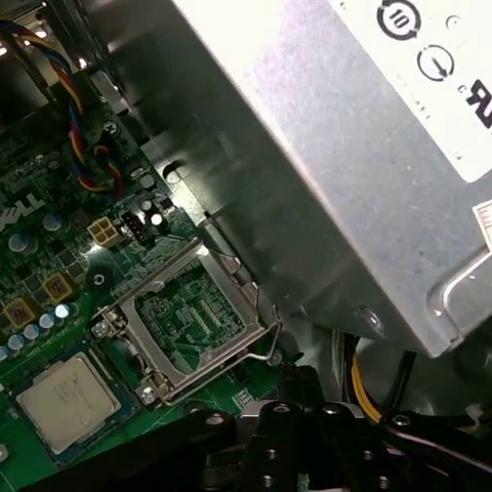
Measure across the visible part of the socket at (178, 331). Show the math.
Real size ≈ 5.4 cm
Opposite edges: (143, 358), (239, 285)
Size in pixels = √((239 - 143)² + (358 - 285)²) = 121 px
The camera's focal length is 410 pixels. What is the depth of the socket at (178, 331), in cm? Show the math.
Distance from the camera = focal length × real size / size in pixels = 410 × 5.4 / 121 = 18.3 cm
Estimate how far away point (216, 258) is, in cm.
18.9
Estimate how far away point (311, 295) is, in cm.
10.2
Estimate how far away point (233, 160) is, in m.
0.08
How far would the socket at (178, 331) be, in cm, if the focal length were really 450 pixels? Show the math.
Distance from the camera = focal length × real size / size in pixels = 450 × 5.4 / 121 = 20.1 cm
